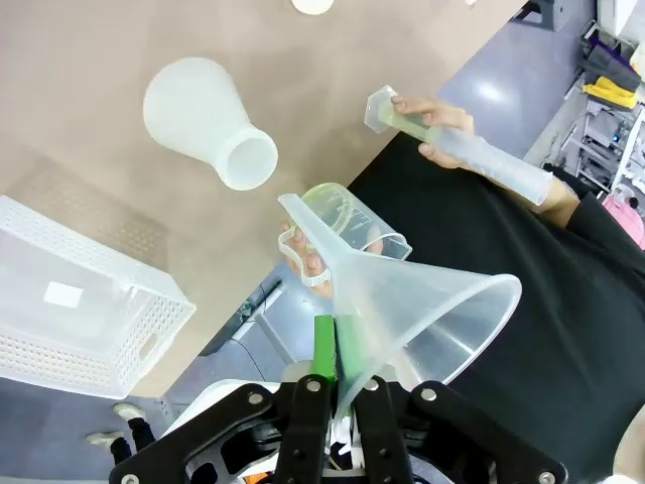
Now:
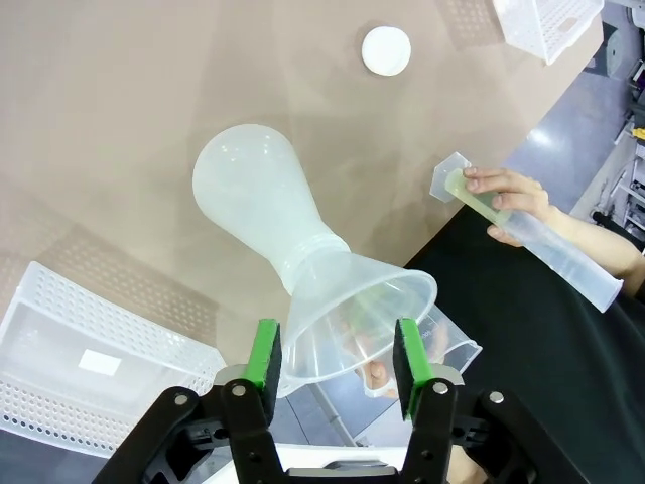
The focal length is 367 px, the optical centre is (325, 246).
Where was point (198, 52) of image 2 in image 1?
[148, 0]
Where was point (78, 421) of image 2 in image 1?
[45, 359]
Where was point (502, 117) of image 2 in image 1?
[429, 54]
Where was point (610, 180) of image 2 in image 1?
[560, 134]
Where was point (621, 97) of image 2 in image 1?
[571, 54]
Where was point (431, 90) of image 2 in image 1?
[357, 27]
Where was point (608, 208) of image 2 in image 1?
[559, 160]
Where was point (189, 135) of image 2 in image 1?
[140, 70]
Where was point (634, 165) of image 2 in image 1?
[585, 121]
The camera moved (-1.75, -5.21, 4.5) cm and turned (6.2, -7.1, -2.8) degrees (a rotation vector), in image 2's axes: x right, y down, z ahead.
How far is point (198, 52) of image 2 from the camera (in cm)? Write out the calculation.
Same point in image 1: (148, 0)
Lens distortion: too large to triangulate
Estimated depth ≈ 26.5 cm
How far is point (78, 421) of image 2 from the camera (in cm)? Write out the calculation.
Same point in image 1: (45, 359)
Lens distortion: too large to triangulate
Estimated depth ≈ 37.0 cm
